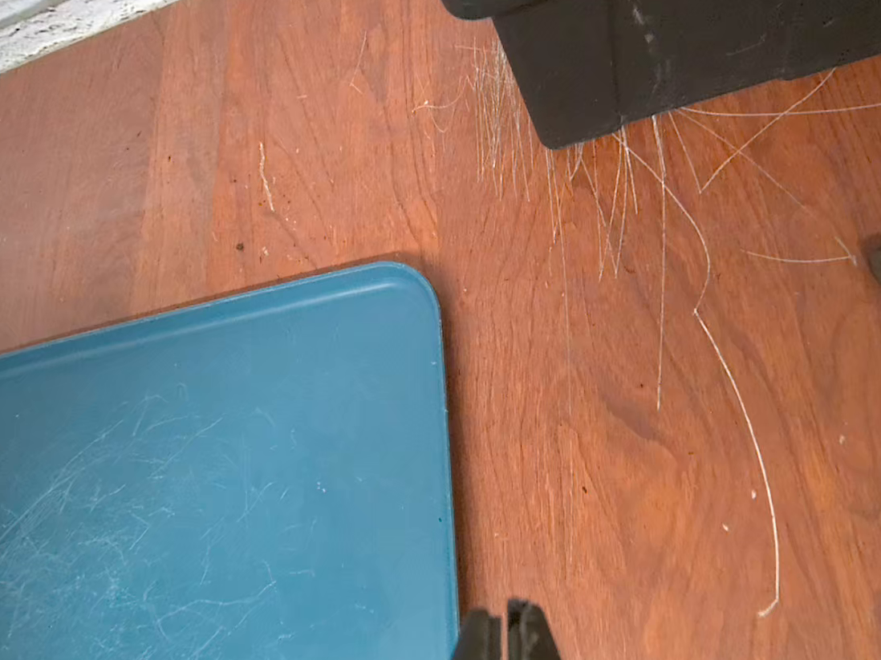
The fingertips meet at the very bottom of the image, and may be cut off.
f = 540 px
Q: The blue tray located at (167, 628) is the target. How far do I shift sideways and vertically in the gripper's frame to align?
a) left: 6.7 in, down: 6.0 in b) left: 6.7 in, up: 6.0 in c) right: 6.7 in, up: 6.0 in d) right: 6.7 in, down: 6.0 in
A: a
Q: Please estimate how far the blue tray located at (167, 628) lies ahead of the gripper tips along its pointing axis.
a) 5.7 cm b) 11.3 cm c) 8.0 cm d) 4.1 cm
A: b
